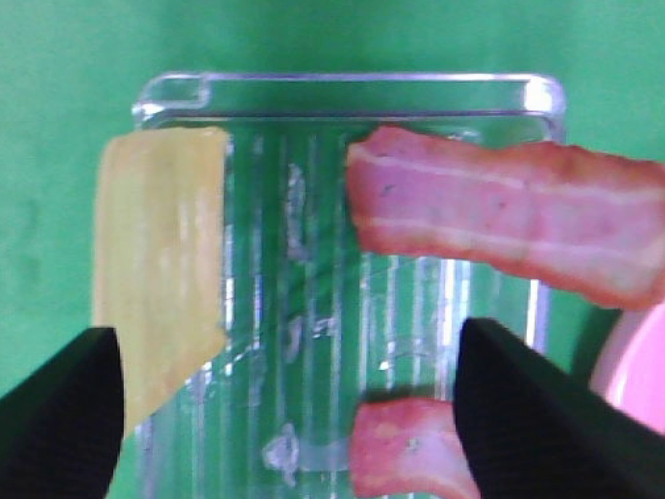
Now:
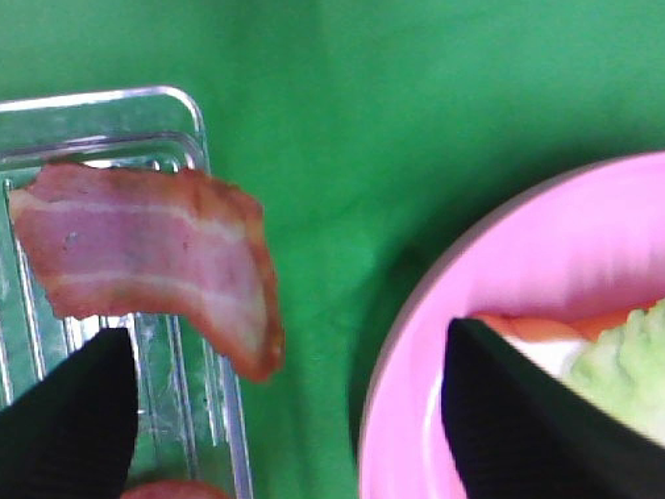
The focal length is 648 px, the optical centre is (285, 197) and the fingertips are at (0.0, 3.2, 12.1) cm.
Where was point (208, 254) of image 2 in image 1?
[565, 213]
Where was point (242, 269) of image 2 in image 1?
[629, 225]
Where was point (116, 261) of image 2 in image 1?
[418, 212]
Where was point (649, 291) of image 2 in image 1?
out of view
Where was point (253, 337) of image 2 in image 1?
[632, 277]
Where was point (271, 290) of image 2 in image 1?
out of view
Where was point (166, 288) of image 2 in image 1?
[465, 240]
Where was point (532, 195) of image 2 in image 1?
out of view
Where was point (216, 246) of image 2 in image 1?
[585, 207]
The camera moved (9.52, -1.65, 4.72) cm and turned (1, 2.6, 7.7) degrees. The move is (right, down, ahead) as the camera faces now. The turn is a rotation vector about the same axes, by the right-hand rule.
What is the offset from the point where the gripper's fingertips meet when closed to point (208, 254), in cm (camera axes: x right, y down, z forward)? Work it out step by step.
In image 1: (565, 213)
Lens distortion: small
Corrected for the turn = (565, 213) rotated by (-1, -2.6, -7.7) degrees = (531, 189)
Parallax in x = 531 - 208 = 323 px
Pixels from centre = 531 - 285 = 246 px
Depth = (focal length * move right - pixels from centre * move ahead) / parallax = (648 * 9.52 - 246 * 4.72) / 323 = (6168.96 - 1161.12) / 323 = 5007.84 / 323 = 15.5 cm
Right of the camera = (x - centre x) * depth / focal length = (208 - 285) * 15.5 / 648 = -1.8 cm
Down from the camera = (y - centre y) * depth / focal length = (254 - 197) * 15.5 / 648 = 1.4 cm
From the fingertips = (right, down, depth) - fingertips = (-1.8, 1.4, 15.5) - (0.0, 3.2, 12.1) = (-1.8, -1.8, 3.4) cm
Between the fingers? no
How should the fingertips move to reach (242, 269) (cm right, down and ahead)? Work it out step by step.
In image 1: (629, 225)
Lens distortion: small
Corrected for the turn = (629, 225) rotated by (-1, -2.6, -7.7) degrees = (594, 192)
Parallax in x = 594 - 242 = 352 px
Pixels from centre = 594 - 285 = 309 px
Depth = (focal length * move right - pixels from centre * move ahead) / parallax = (648 * 9.52 - 309 * 4.72) / 352 = (6168.96 - 1458.48) / 352 = 4710.48 / 352 = 13.4 cm
Right of the camera = (x - centre x) * depth / focal length = (242 - 285) * 13.4 / 648 = -0.9 cm
Down from the camera = (y - centre y) * depth / focal length = (269 - 197) * 13.4 / 648 = 1.5 cm
From the fingertips = (right, down, depth) - fingertips = (-0.9, 1.5, 13.4) - (0.0, 3.2, 12.1) = (-0.9, -1.7, 1.3) cm
Between the fingers? no
